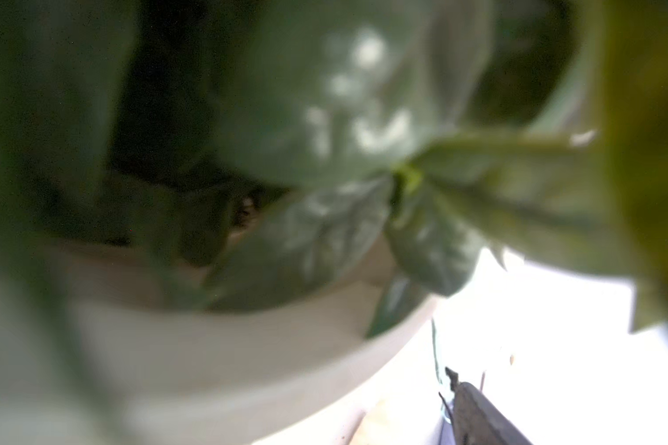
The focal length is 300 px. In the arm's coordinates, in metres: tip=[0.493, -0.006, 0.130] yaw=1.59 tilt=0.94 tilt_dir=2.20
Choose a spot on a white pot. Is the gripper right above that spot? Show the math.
White pot: pixel (210, 380)
Where the gripper would land: (197, 327)
Error right in the picture ≈ -0.052 m (measured in the arm's xy plane; from this camera angle, the point appears right of the landing spot)
Error up in the picture ≈ 0.031 m (measured in the arm's xy plane; from this camera angle, the point appears below the landing spot)
Picture right, in the arm's axes = (cos(yaw), sin(yaw)) = (cos(1.59), sin(1.59)) = (-0.019, 1.000)
Picture up, in the arm's axes = (-sin(yaw), cos(yaw)) = (-1.000, -0.019)
Move = error right × picture right + error up × picture up = -0.052 × (-0.019, 1.000) + 0.031 × (-1.000, -0.019) = (-0.030, -0.053) m
New position = tip + move = (0.493, -0.006) + (-0.030, -0.053) = (0.463, -0.059) m
Length of the move = √((-0.030)² + (-0.053)²) = 0.061 m
Lined up (within 0.02 m)? 0.061 ≥ 0.02, so no
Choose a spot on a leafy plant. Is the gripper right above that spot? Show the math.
Leafy plant: pixel (401, 114)
Where the gripper would land: (197, 327)
Error right in the picture ≈ -0.037 m (measured in the arm's xy plane; from this camera angle, the point appears right of the landing spot)
Error up in the picture ≈ 0.064 m
Picture right, in the arm's axes = (cos(yaw), sin(yaw)) = (cos(1.59), sin(1.59)) = (-0.019, 1.000)
Picture up, in the arm's axes = (-sin(yaw), cos(yaw)) = (-1.000, -0.019)
Move = error right × picture right + error up × picture up = -0.037 × (-0.019, 1.000) + 0.064 × (-1.000, -0.019) = (-0.063, -0.038) m
New position = tip + move = (0.493, -0.006) + (-0.063, -0.038) = (0.430, -0.044) m
Length of the move = √((-0.063)² + (-0.038)²) = 0.074 m
Lined up (within 0.02 m)? 0.074 ≥ 0.02, so no
